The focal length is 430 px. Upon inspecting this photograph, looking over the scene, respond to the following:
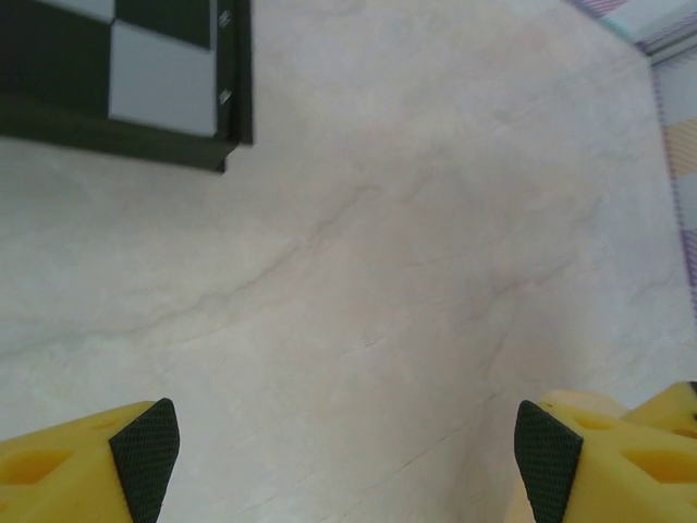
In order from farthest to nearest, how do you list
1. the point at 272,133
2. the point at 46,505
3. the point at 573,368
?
the point at 573,368 > the point at 272,133 > the point at 46,505

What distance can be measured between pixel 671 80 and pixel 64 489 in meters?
0.919

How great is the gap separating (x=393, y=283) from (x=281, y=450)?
0.125 meters

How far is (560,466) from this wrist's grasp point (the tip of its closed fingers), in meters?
0.042

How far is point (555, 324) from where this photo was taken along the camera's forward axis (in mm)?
393

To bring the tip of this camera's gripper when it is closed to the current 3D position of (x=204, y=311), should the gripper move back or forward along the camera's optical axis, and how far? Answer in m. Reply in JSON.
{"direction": "forward", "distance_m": 0.120}

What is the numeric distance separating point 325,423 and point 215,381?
7.0 cm

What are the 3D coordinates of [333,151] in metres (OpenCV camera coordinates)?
(-0.005, -0.071, 0.274)

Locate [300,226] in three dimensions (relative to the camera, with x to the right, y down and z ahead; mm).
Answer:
(-25, -22, 252)

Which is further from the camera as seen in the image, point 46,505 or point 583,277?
point 583,277

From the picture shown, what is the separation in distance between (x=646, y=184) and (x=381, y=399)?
1.746ft

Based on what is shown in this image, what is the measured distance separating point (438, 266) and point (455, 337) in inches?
2.11

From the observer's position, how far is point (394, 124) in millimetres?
310

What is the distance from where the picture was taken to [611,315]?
461 millimetres

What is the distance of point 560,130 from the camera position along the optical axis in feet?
1.493

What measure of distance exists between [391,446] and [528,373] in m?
0.158

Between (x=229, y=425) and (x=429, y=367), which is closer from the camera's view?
(x=229, y=425)

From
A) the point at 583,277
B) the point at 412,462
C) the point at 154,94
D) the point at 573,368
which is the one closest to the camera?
the point at 154,94

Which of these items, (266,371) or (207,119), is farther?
(266,371)

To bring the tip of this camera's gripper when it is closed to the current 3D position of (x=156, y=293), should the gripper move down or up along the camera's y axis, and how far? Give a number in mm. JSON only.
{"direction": "up", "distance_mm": 21}

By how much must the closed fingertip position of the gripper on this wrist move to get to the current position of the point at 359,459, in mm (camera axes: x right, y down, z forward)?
(10, 81, 159)

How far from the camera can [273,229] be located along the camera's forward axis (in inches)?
9.50

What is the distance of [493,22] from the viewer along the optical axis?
41.0cm

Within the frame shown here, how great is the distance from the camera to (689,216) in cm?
67.4

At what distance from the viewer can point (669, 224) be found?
60.3 centimetres

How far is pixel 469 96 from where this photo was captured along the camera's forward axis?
14.54 inches

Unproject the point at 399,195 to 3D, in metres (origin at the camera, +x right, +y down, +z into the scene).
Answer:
(0.040, -0.047, 0.302)
